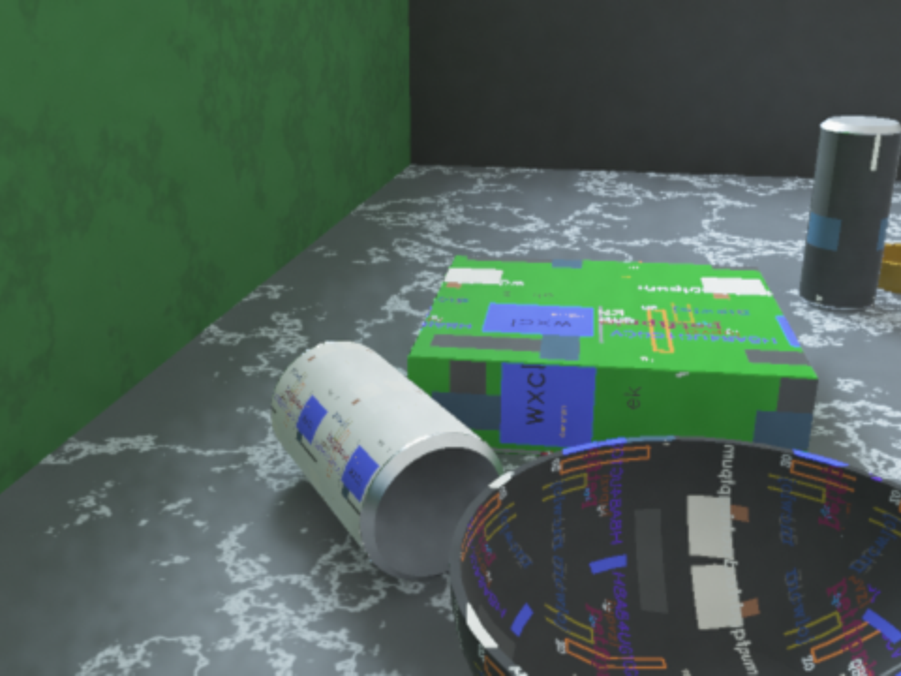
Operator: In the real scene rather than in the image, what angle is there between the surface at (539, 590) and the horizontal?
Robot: about 49 deg
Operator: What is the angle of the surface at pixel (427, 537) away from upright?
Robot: about 0 deg
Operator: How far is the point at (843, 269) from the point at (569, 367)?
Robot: about 0.314 m
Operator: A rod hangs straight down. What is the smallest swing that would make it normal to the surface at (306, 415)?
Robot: about 60 deg
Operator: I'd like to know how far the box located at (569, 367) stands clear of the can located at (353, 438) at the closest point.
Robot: about 0.007 m
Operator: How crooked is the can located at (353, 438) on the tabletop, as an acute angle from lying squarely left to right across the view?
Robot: about 62 deg
